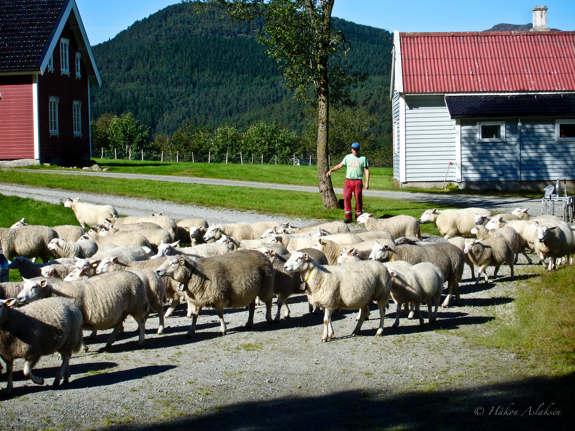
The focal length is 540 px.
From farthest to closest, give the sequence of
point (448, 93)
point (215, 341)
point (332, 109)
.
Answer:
point (332, 109) > point (448, 93) > point (215, 341)

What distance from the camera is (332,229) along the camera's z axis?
12984 millimetres

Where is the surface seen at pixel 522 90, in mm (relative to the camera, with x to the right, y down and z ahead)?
(11881, -6335, 27453)

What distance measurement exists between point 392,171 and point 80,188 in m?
24.9

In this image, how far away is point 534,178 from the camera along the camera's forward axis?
26625mm

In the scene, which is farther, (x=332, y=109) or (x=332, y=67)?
(x=332, y=109)

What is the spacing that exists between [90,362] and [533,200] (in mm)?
19895

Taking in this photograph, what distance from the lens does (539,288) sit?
10.1m

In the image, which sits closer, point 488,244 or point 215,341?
point 215,341

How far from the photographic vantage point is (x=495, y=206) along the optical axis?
20.3 m

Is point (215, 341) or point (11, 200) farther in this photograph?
point (11, 200)

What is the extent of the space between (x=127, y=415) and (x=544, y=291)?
7722mm

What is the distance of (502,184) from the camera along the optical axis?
87.9 ft

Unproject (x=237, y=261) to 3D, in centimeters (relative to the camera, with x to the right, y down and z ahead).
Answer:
(-79, 72, 855)

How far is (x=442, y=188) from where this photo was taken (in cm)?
2747

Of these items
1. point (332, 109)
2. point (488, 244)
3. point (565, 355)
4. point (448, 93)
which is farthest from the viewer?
point (332, 109)

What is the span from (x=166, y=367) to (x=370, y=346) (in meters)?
2.67

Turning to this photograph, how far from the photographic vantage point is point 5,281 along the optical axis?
898cm

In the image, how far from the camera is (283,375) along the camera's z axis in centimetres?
625

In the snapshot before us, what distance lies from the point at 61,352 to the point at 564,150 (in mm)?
26443

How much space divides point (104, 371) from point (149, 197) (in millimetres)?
15350

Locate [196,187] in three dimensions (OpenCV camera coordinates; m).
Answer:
(-4.06, -1.25, 24.20)

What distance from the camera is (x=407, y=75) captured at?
27984 mm
